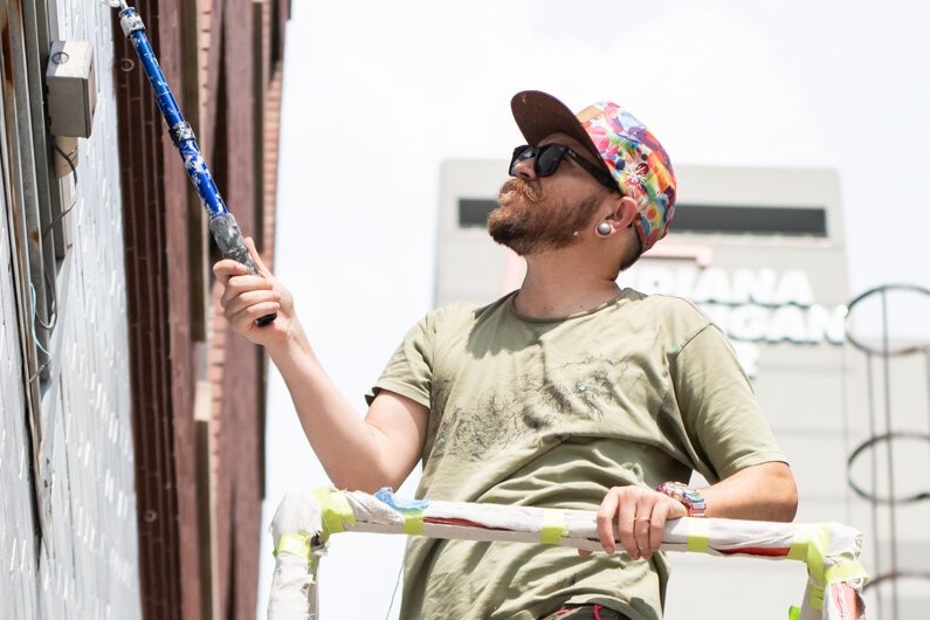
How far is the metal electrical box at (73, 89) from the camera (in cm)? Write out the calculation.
Edges: (70, 40), (70, 137)
Actual size ≈ 31.0 cm
Apparent size = 137 − 40 = 97 px
Focal length ≈ 2110 px
Distance = focal length × actual size ÷ apparent size = 2110 × 31.0 ÷ 97 = 674.3 cm
